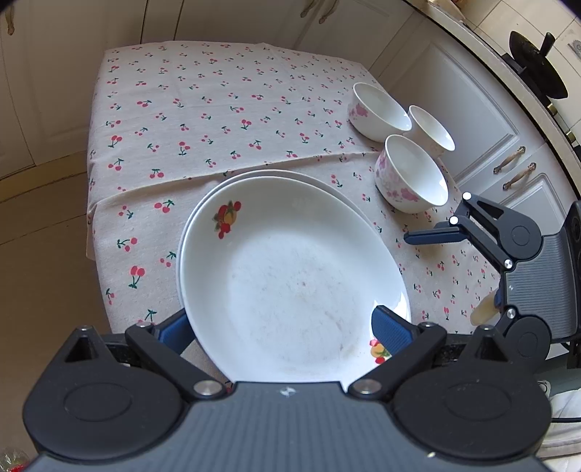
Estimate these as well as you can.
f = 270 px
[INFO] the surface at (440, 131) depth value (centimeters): 42.6
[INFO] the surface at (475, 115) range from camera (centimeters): 62.7
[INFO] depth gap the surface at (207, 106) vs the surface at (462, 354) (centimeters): 21.4
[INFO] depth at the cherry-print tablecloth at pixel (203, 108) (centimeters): 27.8
